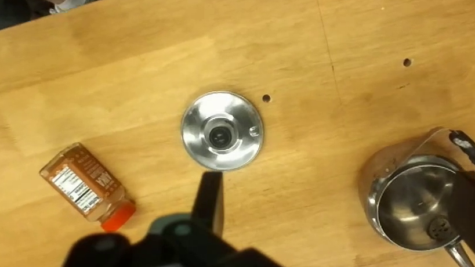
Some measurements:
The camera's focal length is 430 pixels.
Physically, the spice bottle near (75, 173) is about 0.109 m in length.
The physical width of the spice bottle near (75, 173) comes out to 0.054 m.
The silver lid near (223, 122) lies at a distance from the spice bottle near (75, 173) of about 0.176 m.
